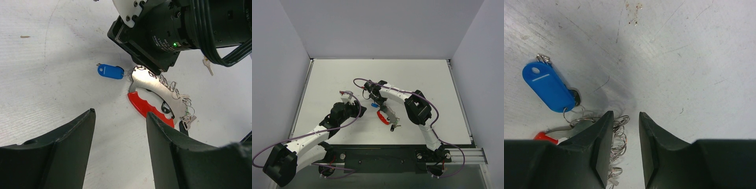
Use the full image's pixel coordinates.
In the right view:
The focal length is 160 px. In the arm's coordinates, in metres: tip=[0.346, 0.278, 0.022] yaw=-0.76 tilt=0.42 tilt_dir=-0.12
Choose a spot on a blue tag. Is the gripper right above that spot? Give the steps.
Blue tag: pixel (549, 90)
Where the gripper would land: (621, 105)
Offset right in the image ≈ -0.059 m
Offset up in the image ≈ 0.035 m
Image right, in the arm's axes = (cos(yaw), sin(yaw)) = (cos(-0.76), sin(-0.76)) = (0.725, -0.689)
Image up, in the arm's axes = (-sin(yaw), cos(yaw)) = (0.689, 0.725)
Move = offset right × image right + offset up × image up = -0.059 × (0.725, -0.689) + 0.035 × (0.689, 0.725) = (-0.019, 0.066) m
Target = tip + move = (0.346, 0.278) + (-0.019, 0.066) = (0.327, 0.344) m
Length of the move = √((-0.019)² + 0.066²) = 0.069 m
Lined up (within 0.02 m)? 0.069 ≥ 0.02, so no
